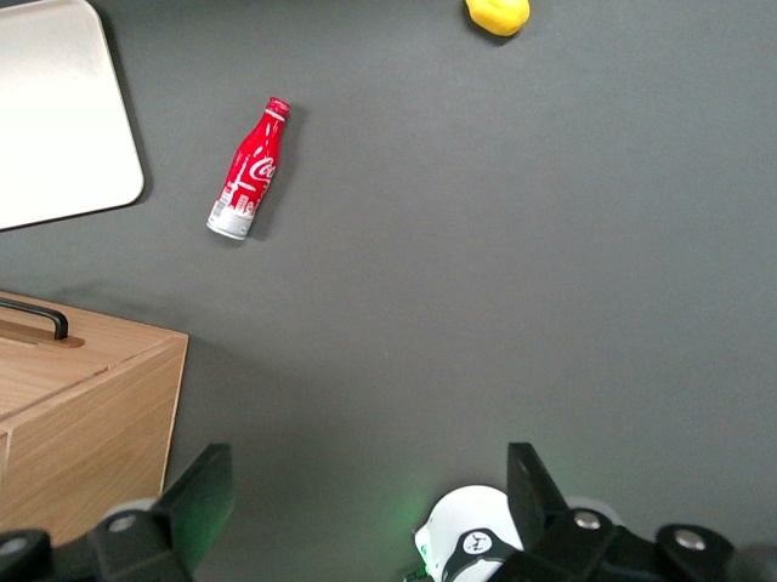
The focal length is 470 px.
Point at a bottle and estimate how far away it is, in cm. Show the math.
Location: (251, 169)
Endpoints: (224, 234), (281, 101)
Size in the image = √((281 - 224)² + (234 - 101)²) = 145 px
Actual size ≈ 18.5 cm
Depth = focal length × actual size / size in the image = 470 × 18.5 / 145 = 60.0 cm
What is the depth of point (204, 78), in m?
0.62
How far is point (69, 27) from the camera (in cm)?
60.8
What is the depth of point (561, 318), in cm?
66.8
